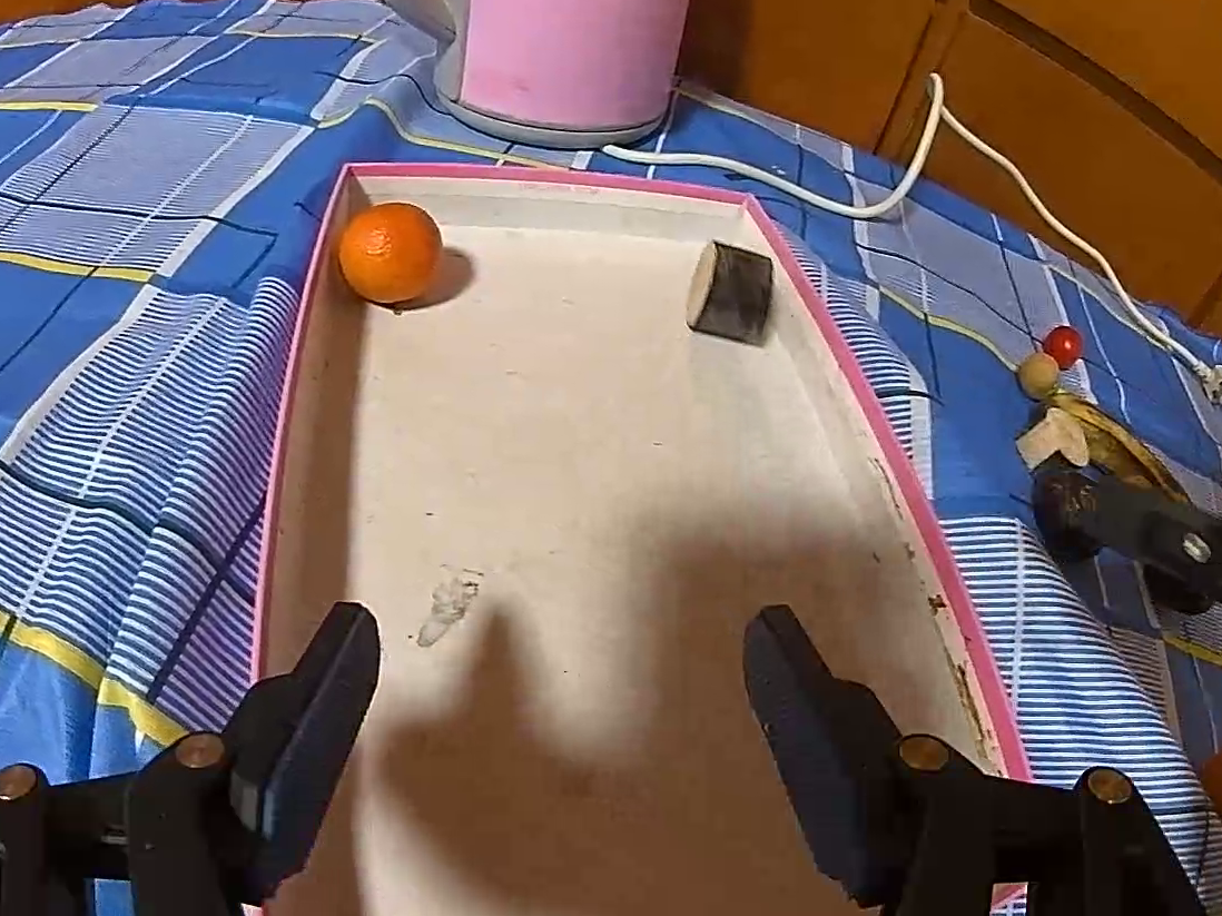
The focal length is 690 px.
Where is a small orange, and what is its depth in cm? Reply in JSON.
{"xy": [387, 250], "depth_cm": 23.0}
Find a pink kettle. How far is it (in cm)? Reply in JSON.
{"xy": [554, 20], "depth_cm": 30.6}
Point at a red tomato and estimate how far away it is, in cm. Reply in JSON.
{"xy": [1062, 342], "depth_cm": 33.1}
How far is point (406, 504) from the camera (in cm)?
19.7
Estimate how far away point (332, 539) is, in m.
0.184
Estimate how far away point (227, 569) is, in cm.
16.2
